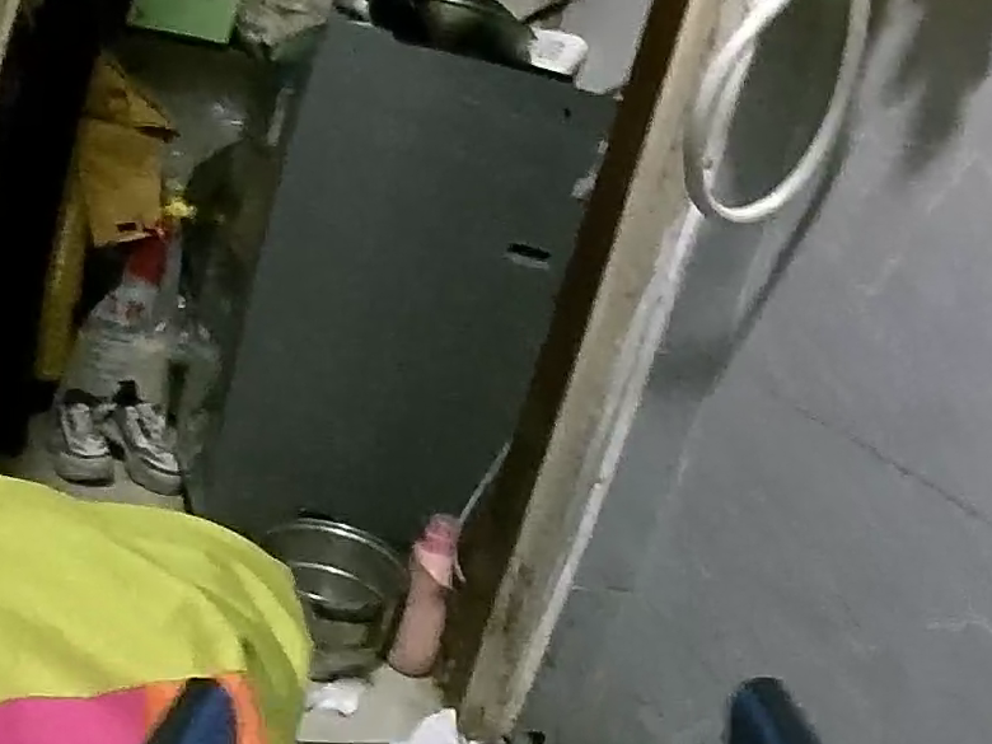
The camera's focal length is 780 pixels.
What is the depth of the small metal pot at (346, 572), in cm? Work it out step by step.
Actual span ≈ 22.8 cm
Edge pixels: (318, 517), (375, 666)
Span in pixels = √((375 - 318)² + (666 - 517)²) = 160 px
Depth = focal length × actual span / span in pixels = 780 × 22.8 / 160 = 111.2 cm
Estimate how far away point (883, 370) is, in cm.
64.2
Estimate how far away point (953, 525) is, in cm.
55.4
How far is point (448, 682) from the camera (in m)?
1.063
